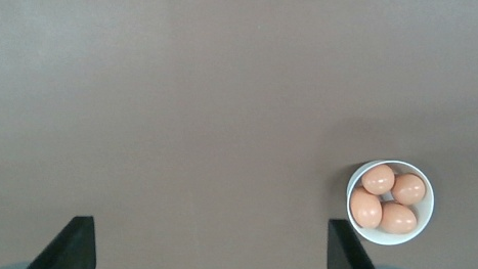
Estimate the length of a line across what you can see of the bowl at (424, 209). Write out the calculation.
Actual size ~ 11.4 cm
Edge pixels: (389, 160), (389, 244)
Apparent size = 244 - 160 = 84 px
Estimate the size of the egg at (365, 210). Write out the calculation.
Actual size ~ 4.8 cm
Edge pixels: (365, 190), (365, 227)
Apparent size = 227 - 190 = 37 px
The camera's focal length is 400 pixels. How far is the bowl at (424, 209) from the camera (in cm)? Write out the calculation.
Depth = focal length * actual size / apparent size = 400 * 11.4 / 84 = 54.3 cm
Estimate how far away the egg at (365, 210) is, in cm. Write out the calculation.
Depth = focal length * actual size / apparent size = 400 * 4.8 / 37 = 51.9 cm
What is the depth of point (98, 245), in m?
0.58
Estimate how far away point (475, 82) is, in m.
0.56
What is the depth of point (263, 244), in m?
0.58
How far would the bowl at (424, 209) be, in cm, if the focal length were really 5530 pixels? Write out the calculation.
Depth = focal length * actual size / apparent size = 5530 * 11.4 / 84 = 750.5 cm
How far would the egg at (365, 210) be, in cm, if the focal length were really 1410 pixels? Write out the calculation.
Depth = focal length * actual size / apparent size = 1410 * 4.8 / 37 = 182.9 cm
